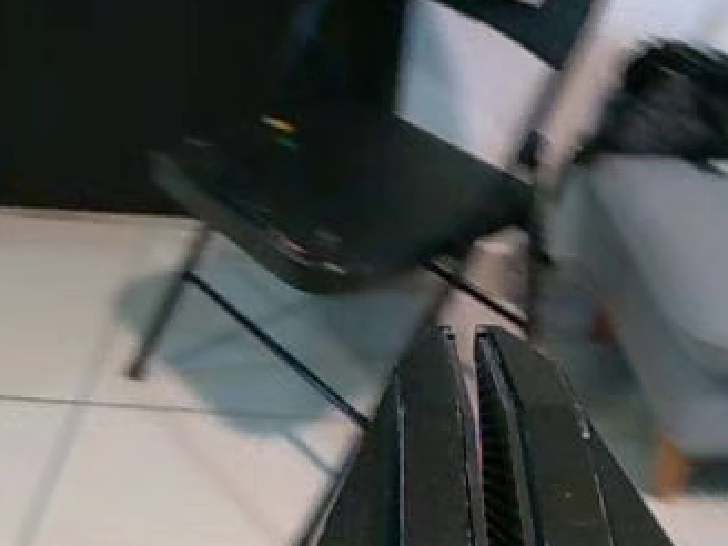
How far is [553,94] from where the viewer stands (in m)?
0.916

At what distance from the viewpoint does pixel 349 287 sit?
87.3 centimetres

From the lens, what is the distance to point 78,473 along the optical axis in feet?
3.507

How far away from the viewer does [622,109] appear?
45.38 inches

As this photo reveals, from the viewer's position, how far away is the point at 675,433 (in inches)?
39.37

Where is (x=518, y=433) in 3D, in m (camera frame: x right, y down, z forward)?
(0.015, 0.015, 0.085)

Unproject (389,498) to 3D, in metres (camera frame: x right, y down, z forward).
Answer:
(0.002, 0.019, 0.077)

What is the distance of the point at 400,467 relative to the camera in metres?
0.079

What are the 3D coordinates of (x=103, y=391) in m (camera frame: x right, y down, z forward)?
(-0.343, 0.156, 1.189)

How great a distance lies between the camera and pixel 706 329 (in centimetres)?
90.7

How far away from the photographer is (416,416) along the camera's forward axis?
0.085 metres

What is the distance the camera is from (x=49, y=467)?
107.6 cm
